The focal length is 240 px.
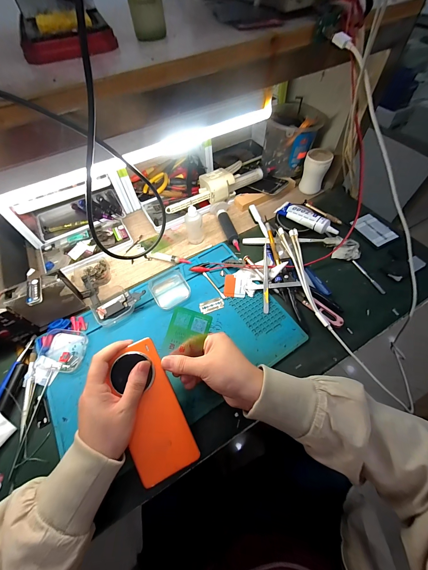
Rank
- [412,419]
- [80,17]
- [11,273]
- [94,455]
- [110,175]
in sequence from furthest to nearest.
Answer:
1. [110,175]
2. [11,273]
3. [412,419]
4. [94,455]
5. [80,17]

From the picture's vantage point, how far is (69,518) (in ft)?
0.740

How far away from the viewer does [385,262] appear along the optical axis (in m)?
0.449

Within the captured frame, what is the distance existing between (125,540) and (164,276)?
0.513 m

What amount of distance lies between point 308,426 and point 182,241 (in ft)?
1.288

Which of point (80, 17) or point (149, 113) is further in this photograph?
point (149, 113)

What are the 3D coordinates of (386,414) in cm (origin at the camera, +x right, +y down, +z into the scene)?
(19.2, 14.4, 26.5)

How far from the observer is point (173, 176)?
59.8cm

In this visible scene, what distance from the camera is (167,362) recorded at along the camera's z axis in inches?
12.13

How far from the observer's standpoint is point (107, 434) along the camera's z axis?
259 mm

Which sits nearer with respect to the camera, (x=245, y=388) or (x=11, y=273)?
(x=245, y=388)

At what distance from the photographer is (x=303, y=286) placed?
0.416m

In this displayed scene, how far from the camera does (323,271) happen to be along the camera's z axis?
0.452 metres

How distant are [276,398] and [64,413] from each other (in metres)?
0.296

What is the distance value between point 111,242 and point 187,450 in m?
0.415

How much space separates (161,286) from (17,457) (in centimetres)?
30.3

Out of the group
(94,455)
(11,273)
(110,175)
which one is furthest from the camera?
(110,175)

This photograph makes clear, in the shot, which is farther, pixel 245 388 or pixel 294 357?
pixel 294 357

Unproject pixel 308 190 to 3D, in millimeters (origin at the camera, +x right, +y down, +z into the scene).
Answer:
(226, -225, 569)

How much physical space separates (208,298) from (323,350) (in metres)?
0.204

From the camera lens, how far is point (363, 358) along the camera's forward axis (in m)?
0.497

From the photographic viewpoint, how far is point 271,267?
44.1cm

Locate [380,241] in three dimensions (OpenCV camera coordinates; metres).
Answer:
(0.331, -0.086, 0.473)
